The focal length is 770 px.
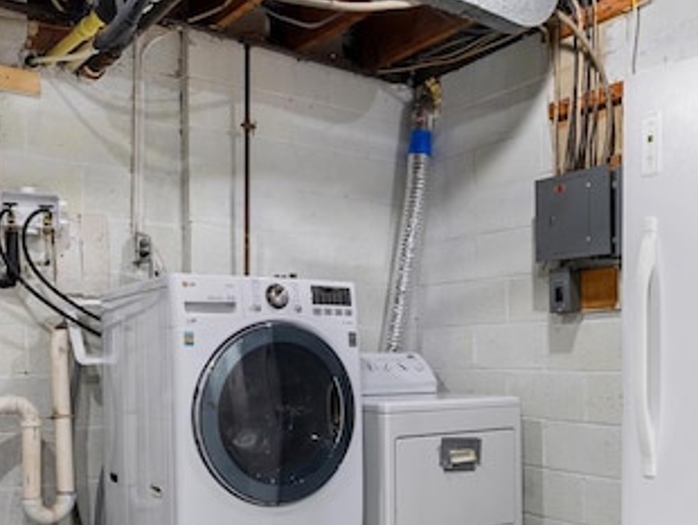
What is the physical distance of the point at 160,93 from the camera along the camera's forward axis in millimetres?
3252

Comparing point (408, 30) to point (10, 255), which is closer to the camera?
point (10, 255)

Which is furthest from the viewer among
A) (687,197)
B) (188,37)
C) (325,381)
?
(188,37)

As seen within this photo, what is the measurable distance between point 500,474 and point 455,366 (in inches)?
28.6

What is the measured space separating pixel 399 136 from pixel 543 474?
179 centimetres

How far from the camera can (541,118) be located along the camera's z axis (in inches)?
130

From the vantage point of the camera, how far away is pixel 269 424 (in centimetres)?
247

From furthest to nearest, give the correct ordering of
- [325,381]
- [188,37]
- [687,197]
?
[188,37] > [325,381] > [687,197]

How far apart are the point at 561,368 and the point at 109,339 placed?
5.77 feet

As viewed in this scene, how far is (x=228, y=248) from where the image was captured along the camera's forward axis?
329 cm

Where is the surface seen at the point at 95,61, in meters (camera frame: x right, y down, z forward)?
(-0.92, -0.72, 2.97)

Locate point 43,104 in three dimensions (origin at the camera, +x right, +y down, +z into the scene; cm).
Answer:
(-112, -57, 298)

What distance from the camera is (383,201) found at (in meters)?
3.81

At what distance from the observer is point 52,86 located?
301 cm

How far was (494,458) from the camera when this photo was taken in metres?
2.92

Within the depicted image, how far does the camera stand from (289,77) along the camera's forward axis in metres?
3.60

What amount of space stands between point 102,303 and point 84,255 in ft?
0.85

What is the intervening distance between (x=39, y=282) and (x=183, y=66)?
1074 mm

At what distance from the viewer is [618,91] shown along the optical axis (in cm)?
301

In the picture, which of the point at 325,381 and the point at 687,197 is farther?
the point at 325,381

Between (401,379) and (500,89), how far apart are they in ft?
4.53

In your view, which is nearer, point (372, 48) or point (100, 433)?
point (100, 433)

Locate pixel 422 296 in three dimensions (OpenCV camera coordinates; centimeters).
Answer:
(36, 18, 379)
